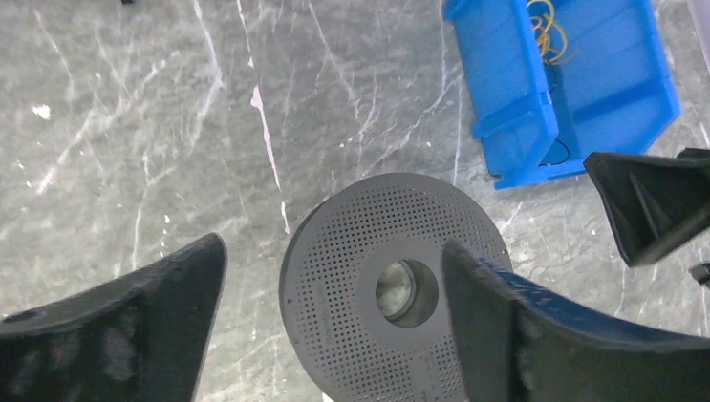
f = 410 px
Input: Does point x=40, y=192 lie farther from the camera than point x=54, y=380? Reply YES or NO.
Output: YES
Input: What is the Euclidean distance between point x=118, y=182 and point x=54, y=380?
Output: ~33.0 cm
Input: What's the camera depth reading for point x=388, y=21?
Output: ~43.7 cm
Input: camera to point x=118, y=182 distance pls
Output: ~35.0 cm
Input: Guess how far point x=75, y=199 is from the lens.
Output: ~34.0 cm
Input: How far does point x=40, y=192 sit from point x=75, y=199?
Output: ~2.6 cm
